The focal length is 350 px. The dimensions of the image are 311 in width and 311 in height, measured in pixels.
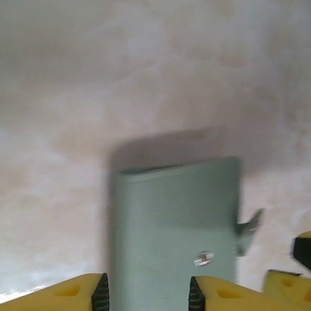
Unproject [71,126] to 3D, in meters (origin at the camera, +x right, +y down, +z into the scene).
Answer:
(-0.036, -0.012, 0.148)

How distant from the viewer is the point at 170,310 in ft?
0.606

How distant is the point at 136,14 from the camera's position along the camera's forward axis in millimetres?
156

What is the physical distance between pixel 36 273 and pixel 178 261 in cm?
7.2

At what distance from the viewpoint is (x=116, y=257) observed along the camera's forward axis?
16.9 centimetres

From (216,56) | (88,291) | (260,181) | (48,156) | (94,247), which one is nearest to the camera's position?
(88,291)

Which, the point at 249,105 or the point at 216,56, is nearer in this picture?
the point at 216,56

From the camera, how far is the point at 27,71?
133 millimetres

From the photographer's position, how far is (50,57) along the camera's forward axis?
0.451 feet

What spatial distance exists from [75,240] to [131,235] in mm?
27

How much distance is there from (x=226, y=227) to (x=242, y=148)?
2.02 inches

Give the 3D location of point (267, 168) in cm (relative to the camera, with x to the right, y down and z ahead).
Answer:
(7.6, 0.9, 23.6)

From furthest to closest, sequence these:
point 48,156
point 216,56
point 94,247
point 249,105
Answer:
point 249,105, point 216,56, point 94,247, point 48,156

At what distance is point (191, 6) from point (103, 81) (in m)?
0.061

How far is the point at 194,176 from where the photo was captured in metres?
0.179

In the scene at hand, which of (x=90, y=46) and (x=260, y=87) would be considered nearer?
(x=90, y=46)

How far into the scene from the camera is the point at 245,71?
0.672 feet

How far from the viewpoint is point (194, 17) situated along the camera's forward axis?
0.576ft

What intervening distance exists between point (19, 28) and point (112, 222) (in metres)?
0.095

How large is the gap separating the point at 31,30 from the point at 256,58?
13.2cm

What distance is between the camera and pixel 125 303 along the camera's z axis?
0.171 meters

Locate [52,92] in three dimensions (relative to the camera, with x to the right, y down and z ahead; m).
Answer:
(-0.042, -0.025, 0.140)

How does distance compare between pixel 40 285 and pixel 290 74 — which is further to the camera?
pixel 290 74
